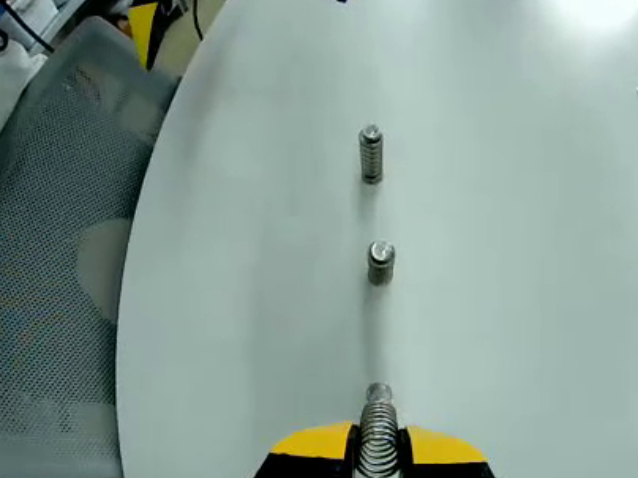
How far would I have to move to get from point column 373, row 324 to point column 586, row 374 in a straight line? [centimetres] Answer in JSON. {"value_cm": 17.5}
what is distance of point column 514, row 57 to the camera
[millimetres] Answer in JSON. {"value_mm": 286}
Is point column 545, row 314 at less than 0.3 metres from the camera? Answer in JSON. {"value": true}
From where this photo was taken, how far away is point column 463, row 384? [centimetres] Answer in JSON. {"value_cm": 19.7}
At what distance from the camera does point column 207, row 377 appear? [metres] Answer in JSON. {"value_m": 0.227}
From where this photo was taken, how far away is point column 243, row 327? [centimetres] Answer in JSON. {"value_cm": 23.5}
